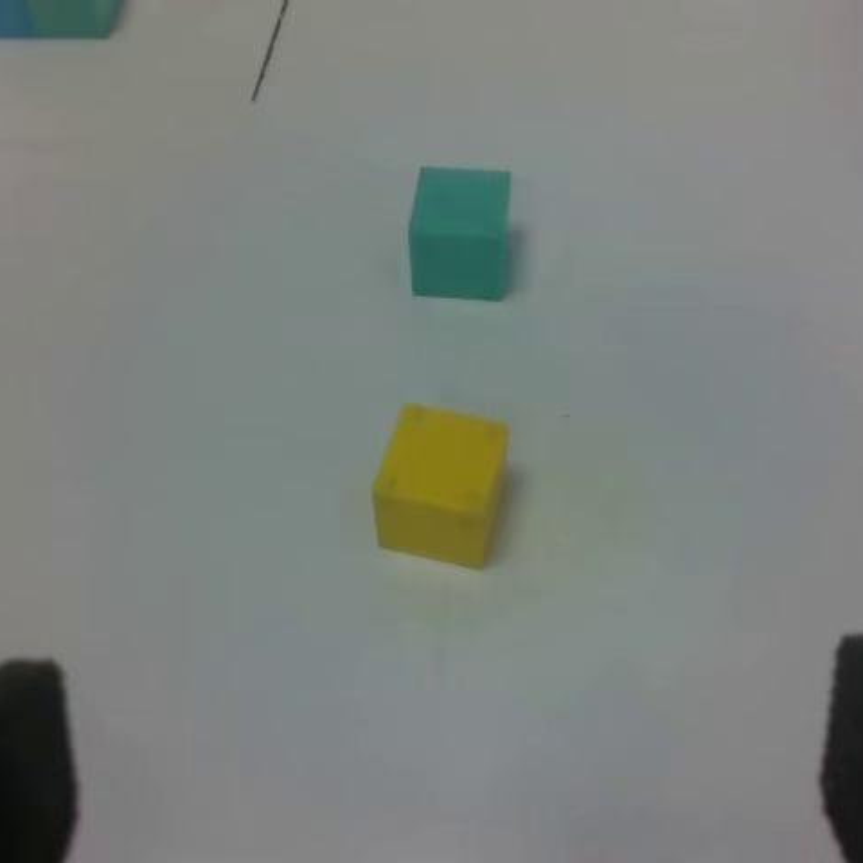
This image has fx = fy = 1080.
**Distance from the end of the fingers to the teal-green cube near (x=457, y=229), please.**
From the fingertips, the distance to the teal-green cube near (x=457, y=229) comes to 36.1 cm.

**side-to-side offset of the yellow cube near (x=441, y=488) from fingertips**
Seen from the wrist camera, the yellow cube near (x=441, y=488) is offset from the fingertips by 1.3 cm to the right.

